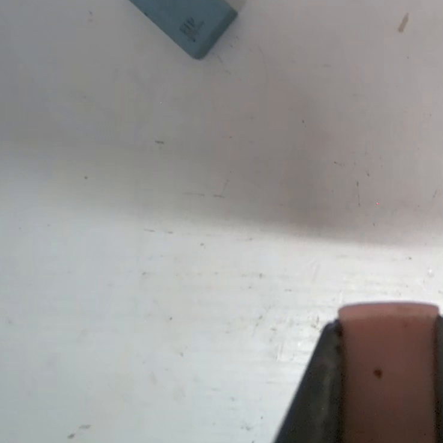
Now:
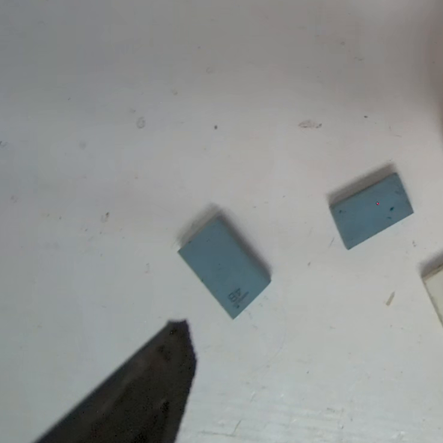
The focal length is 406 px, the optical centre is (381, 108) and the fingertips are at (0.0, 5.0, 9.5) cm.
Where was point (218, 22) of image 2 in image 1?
out of view
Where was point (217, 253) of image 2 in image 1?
out of view
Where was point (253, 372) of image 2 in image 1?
[232, 124]
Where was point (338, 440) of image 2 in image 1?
[354, 199]
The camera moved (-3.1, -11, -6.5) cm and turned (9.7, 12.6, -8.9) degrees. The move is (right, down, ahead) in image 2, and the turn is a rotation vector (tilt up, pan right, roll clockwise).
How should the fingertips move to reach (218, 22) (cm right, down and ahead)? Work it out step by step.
In image 1: out of view, so can't triangulate
Depth ≈ 24.3 cm
Right of the camera ≈ -9.8 cm
Down from the camera ≈ -4.8 cm
Offset = (right, down, depth) - fingertips = (-9.8, -4.8, 24.3) - (0.0, 5.0, 9.5) = (-9.8, -9.8, 14.8) cm
Would the fingertips close on that exact spot? no
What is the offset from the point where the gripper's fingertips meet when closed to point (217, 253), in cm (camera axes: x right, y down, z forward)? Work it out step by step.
In image 1: out of view, so can't triangulate
Depth ≈ 21.2 cm
Right of the camera ≈ -8.6 cm
Down from the camera ≈ 7.1 cm
Offset = (right, down, depth) - fingertips = (-8.6, 7.1, 21.2) - (0.0, 5.0, 9.5) = (-8.6, 2.1, 11.7) cm
Would the fingertips close on that exact spot? no
